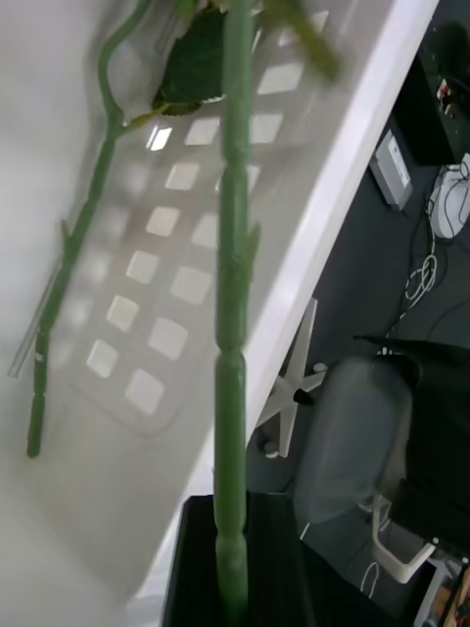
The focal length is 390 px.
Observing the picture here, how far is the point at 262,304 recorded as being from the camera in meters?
0.140

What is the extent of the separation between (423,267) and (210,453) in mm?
2272

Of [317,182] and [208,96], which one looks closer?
[317,182]

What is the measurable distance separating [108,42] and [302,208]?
4.68 inches

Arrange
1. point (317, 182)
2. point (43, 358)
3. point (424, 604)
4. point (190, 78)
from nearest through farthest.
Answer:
point (317, 182) → point (190, 78) → point (43, 358) → point (424, 604)

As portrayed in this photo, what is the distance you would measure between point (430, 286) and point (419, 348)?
1383 mm

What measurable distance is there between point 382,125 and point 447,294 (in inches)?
101.88

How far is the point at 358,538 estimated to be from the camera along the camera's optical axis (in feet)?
8.621

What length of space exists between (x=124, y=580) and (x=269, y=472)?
5.399 feet

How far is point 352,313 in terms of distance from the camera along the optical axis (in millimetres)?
1766

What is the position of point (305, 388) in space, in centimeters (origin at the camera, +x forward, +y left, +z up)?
(137.9, -26.9, -26.4)

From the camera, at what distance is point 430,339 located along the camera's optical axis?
94.54 inches

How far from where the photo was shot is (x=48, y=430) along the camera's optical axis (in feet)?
0.641

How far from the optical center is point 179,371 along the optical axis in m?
0.155

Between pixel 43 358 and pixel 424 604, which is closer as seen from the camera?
pixel 43 358

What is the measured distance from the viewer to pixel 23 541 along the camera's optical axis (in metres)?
0.143

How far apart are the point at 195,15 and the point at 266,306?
5.05 inches

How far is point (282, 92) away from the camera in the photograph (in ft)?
0.542

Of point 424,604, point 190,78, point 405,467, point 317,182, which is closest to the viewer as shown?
point 317,182

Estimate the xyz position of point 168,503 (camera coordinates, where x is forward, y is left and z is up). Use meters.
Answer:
(0.139, 0.022, -0.068)

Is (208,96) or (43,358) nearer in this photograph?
(208,96)

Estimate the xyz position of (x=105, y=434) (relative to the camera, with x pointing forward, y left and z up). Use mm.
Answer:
(171, 56, -54)

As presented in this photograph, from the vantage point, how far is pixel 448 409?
3.593ft
